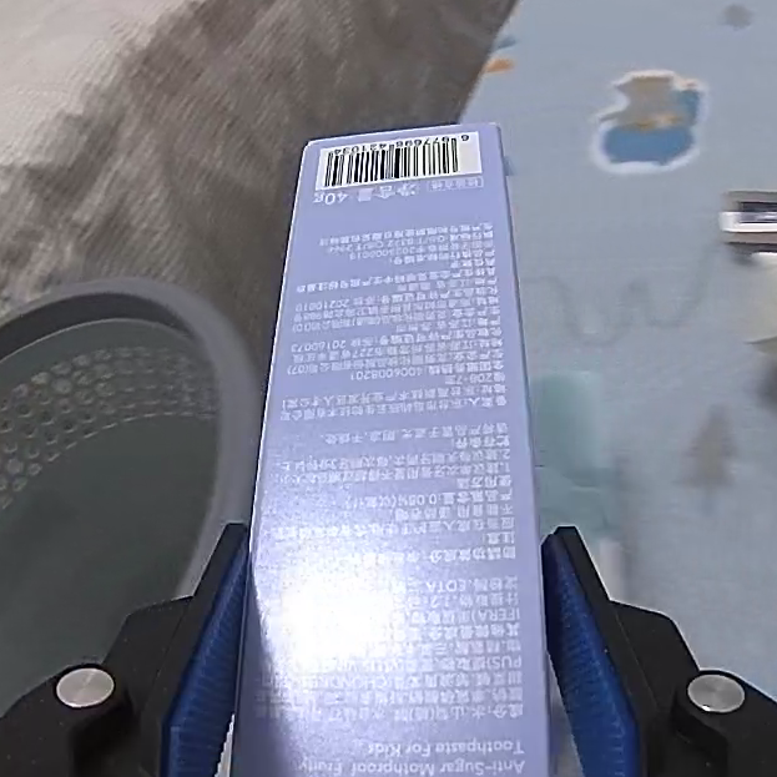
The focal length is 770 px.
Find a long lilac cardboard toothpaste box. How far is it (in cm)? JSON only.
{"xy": [389, 714], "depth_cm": 9.4}
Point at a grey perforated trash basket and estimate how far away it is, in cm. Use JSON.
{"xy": [99, 425], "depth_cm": 41.4}
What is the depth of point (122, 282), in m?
0.344
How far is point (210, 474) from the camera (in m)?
0.441
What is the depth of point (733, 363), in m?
0.248
